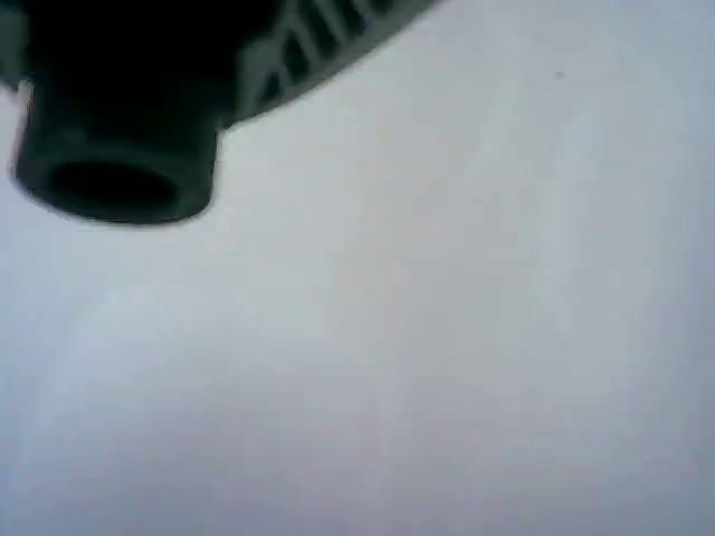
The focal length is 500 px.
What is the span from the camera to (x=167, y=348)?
216 mm

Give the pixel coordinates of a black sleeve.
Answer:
(112, 184)

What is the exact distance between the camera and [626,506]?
0.735ft

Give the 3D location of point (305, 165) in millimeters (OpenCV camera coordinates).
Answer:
(-25, -40, 197)

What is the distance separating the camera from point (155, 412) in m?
0.222

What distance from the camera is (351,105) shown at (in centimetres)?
19.2

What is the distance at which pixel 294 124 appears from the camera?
7.63 inches

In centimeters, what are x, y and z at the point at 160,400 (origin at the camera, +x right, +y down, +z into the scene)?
(-9.2, 5.8, 22.1)

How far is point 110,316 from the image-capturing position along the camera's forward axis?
8.38 inches

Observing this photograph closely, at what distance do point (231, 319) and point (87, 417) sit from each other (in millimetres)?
81

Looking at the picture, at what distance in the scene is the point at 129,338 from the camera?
21.5 cm

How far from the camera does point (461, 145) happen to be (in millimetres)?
193

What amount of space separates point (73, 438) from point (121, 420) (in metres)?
0.025
